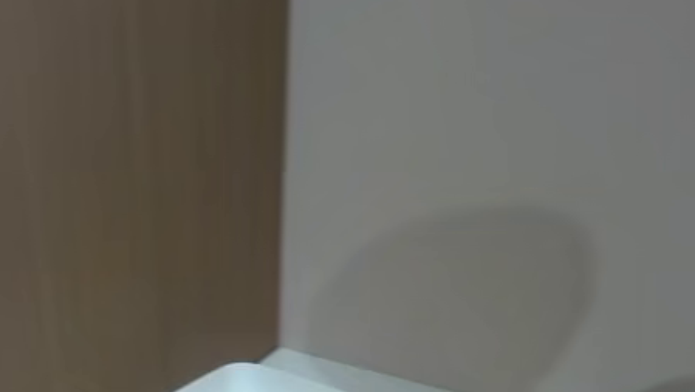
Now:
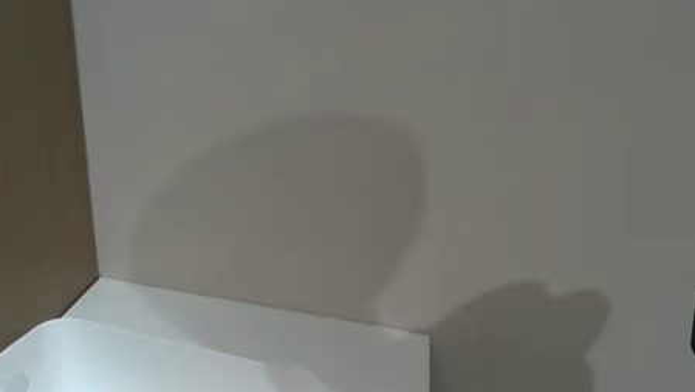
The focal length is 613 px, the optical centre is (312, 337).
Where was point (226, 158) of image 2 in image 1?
[400, 244]
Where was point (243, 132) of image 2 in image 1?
[418, 220]
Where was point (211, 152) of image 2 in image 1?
[387, 238]
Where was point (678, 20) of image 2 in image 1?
out of view
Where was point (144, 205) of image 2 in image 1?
[324, 283]
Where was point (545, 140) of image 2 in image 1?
out of view
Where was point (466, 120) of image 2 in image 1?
[636, 208]
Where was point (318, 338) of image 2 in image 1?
out of view
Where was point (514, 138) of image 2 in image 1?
[688, 226]
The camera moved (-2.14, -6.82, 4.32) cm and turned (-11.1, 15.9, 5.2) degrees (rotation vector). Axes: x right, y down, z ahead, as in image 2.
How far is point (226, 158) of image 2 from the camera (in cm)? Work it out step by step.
In image 1: (400, 244)
Lens distortion: small
With the camera's turn undone = (400, 244) rotated by (11.1, -15.9, -5.2) degrees = (214, 116)
Shift in y = 116 − 158 = -42 px
Pixels from centre = 116 − 337 = -221 px
Depth = (focal length × move down − pixels from centre × move ahead) / shift = (613 × (-6.82) − (-221) × 4.32) / (-42) = (-4180.66 − (-954.72)) / (-42) = -3225.94 / (-42) = 76.8 cm
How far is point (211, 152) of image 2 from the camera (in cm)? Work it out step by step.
In image 1: (387, 238)
Lens distortion: small
With the camera's turn undone = (387, 238) rotated by (11.1, -15.9, -5.2) degrees = (199, 110)
Shift in y = 110 − 152 = -42 px
Pixels from centre = 110 − 337 = -227 px
Depth = (focal length × move down − pixels from centre × move ahead) / shift = (613 × (-6.82) − (-227) × 4.32) / (-42) = (-4180.66 − (-980.64)) / (-42) = -3200.02 / (-42) = 76.2 cm
